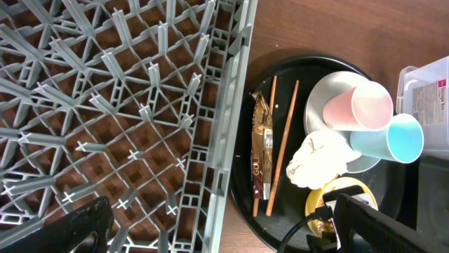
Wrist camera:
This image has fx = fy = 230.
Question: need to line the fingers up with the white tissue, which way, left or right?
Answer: right

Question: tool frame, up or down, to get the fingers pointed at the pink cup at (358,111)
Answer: down

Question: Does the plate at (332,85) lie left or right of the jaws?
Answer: right

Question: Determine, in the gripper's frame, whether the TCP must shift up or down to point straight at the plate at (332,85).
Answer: down

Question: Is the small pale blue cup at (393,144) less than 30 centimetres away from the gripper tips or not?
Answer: no

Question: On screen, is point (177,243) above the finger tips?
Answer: no

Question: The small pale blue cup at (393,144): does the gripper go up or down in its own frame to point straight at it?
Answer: down

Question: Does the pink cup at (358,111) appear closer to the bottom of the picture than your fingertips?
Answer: no

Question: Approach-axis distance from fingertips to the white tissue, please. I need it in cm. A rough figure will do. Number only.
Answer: 22

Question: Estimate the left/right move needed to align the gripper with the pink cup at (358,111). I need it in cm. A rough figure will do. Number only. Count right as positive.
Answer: 20

